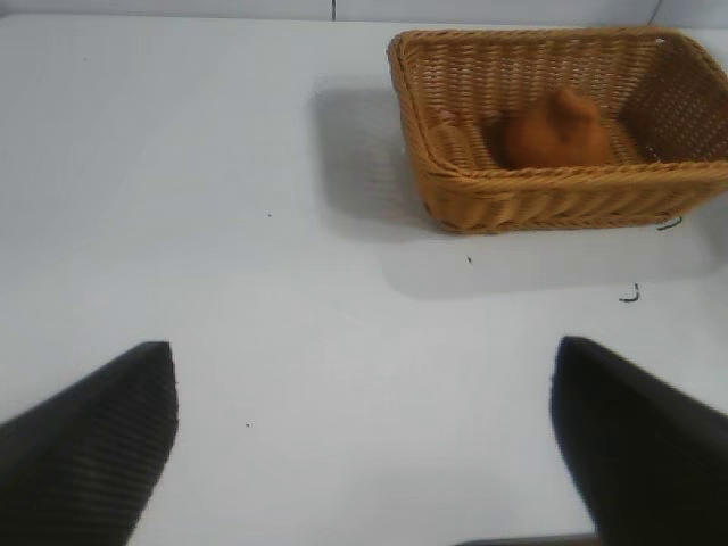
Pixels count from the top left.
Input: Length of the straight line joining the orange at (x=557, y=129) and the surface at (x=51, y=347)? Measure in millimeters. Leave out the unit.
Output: 403
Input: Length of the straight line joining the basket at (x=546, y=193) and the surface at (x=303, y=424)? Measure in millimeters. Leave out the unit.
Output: 230
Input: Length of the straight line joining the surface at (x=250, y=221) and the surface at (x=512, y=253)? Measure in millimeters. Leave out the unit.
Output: 210
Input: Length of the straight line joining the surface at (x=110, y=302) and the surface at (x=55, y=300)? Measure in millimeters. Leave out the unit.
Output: 38
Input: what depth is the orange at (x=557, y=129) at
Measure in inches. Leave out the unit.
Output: 18.5
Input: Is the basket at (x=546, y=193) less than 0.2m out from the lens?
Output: nope
